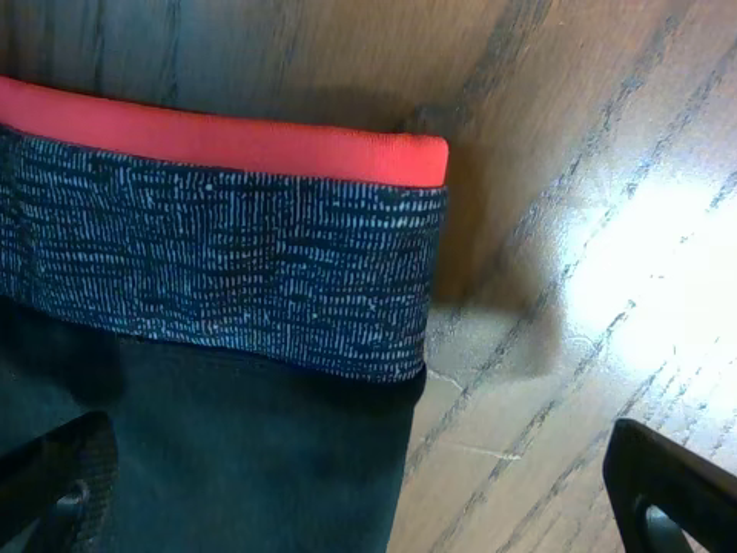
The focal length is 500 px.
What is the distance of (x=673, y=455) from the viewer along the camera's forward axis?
0.079 metres

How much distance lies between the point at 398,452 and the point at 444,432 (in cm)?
1.7

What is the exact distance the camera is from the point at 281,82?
0.307 feet

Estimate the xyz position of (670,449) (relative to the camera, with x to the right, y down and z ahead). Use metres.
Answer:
(0.049, 0.028, 0.081)

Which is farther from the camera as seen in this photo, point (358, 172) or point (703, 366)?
point (703, 366)

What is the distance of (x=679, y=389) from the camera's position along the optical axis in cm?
11.3

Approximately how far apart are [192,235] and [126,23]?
0.043 m

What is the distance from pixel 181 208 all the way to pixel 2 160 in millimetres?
35

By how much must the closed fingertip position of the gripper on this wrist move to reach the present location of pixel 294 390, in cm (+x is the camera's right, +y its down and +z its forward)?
(-1.4, -1.1, 0.9)

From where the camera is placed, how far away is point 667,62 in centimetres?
8.7

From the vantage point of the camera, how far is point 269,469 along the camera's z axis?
11.1 cm

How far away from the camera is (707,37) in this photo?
8.5 cm

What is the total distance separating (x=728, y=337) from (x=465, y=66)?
0.263ft

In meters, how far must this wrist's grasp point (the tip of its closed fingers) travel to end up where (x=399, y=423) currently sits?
0.015

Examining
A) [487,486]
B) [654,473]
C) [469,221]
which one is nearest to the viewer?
[654,473]

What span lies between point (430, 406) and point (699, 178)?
2.90 inches

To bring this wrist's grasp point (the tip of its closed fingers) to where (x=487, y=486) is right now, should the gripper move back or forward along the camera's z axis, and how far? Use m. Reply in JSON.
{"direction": "forward", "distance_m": 0.034}

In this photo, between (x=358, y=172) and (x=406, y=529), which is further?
(x=406, y=529)

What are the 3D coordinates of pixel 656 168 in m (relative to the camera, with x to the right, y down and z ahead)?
(0.054, -0.021, 0.094)

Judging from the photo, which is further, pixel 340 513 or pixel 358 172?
pixel 340 513

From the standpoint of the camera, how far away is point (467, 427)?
0.400ft

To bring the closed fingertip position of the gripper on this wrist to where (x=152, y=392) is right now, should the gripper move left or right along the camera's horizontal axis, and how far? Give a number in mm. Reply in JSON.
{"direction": "left", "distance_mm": 44}

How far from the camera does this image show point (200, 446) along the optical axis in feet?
0.358

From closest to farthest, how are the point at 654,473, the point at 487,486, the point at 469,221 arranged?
the point at 654,473, the point at 469,221, the point at 487,486

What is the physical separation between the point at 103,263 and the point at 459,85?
0.241 ft

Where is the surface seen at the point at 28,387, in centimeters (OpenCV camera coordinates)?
(-7.3, 2.4, 10.5)

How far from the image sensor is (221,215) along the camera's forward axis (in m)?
0.085
